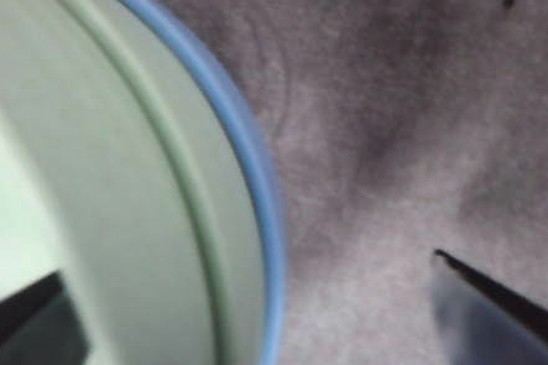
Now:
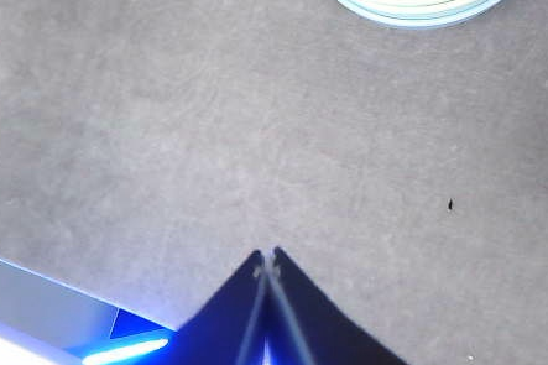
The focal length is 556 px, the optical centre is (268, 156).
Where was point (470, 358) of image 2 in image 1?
out of view
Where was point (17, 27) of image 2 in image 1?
out of view
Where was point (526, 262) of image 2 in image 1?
out of view
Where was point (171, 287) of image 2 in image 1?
out of view
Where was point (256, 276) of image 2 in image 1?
on the gripper
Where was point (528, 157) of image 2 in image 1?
out of view
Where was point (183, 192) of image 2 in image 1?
out of view
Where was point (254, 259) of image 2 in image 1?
on the gripper
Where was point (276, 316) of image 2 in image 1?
on the gripper
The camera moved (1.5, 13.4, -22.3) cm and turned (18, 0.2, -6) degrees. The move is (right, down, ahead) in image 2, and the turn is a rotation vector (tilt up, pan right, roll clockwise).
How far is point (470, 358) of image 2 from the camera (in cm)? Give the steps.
Same point in image 1: out of view, so can't triangulate
Estimated depth ~ 32.1 cm
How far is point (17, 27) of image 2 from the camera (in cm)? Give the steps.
Same point in image 1: out of view, so can't triangulate
Estimated depth ~ 42.0 cm
